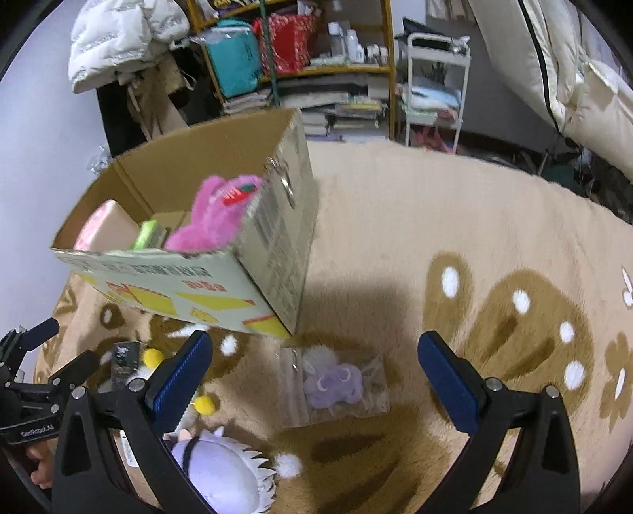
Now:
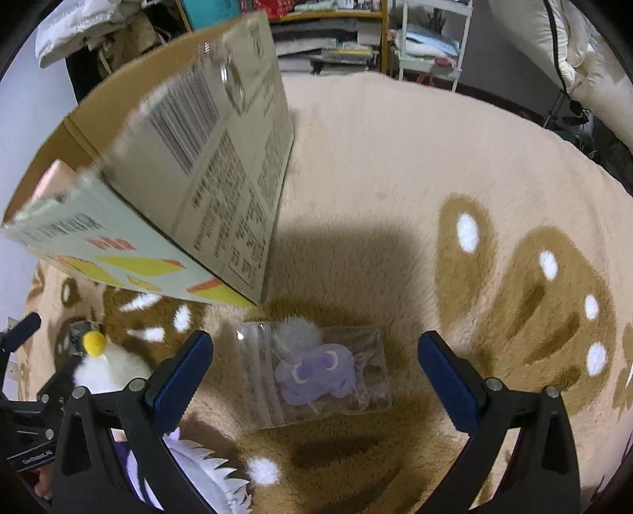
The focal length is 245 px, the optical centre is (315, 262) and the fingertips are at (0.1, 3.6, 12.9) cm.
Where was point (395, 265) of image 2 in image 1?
[393, 308]
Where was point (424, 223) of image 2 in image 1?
[416, 276]
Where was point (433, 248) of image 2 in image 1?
[422, 294]
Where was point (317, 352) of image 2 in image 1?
[335, 369]
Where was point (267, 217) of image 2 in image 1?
[300, 273]
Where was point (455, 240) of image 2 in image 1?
[440, 288]
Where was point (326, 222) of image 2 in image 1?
[343, 276]
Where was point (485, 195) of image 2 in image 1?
[468, 249]
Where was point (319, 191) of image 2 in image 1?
[337, 252]
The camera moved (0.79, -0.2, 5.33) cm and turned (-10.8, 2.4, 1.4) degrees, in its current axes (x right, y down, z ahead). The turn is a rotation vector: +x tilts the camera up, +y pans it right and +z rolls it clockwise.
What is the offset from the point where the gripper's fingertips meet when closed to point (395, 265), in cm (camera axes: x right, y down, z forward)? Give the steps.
Match in image 1: (393, 308)
Lens distortion: too large to triangulate
Depth by eye ≈ 13.6 cm
Right of the camera ≈ 4.6 cm
Down from the camera ≈ 0.2 cm
From the fingertips = (right, down, depth) - fingertips = (4.6, 0.2, 13.6) - (0.1, 3.6, 12.9) = (4.5, -3.4, 0.7) cm
Between the fingers? no
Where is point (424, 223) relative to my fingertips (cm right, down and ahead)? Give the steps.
Match in image 1: (416, 276)
Lens distortion: small
Without the rotation = (416, 276) rotated by (10.8, -2.4, -1.4) degrees = (405, 227)
Disparity in x = 405 - 424 = -19 px
Pixels from centre = 405 - 315 = 90 px
Depth = (focal length · move right - pixels from centre · move ahead) / disparity = (245 · 0.79 - 90 · 5.33) / (-19) = (193.55 - 479.7) / (-19) = -286.15 / (-19) = 15.1 cm
Right of the camera ≈ 7.3 cm
Down from the camera ≈ -2.6 cm
From the fingertips = (right, down, depth) - fingertips = (7.3, -2.6, 15.1) - (0.1, 3.6, 12.9) = (7.2, -6.2, 2.2) cm
Between the fingers? no
